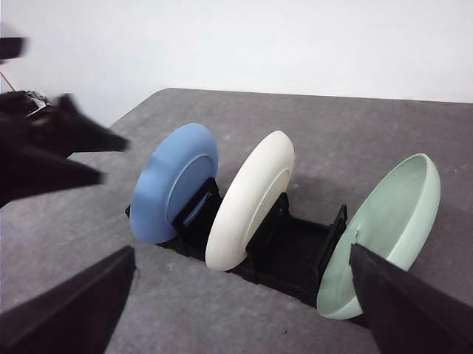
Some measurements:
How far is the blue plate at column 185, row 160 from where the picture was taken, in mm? 458 mm
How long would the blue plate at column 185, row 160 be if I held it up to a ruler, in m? 0.184 m
